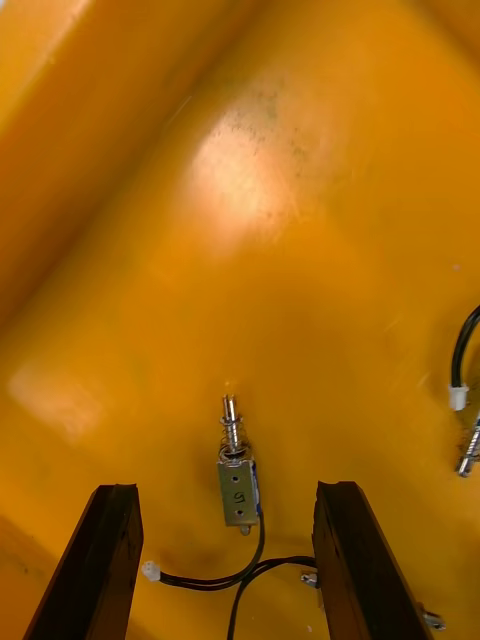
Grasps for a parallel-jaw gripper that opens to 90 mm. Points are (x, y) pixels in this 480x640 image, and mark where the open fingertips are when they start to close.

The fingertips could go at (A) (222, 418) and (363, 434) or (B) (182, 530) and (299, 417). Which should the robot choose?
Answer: B

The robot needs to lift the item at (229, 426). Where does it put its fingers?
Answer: [[193, 456], [283, 452]]

